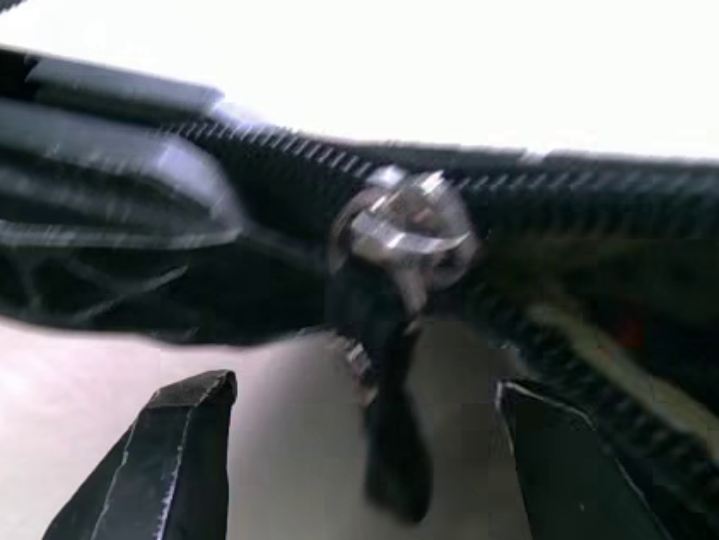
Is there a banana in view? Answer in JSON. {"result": false}
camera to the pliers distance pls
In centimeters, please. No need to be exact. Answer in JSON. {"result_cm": null}
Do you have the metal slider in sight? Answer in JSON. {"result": true}
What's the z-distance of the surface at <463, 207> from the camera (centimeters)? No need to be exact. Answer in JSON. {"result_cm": 8}
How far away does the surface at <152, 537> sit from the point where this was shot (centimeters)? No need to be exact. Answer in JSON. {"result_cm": 6}
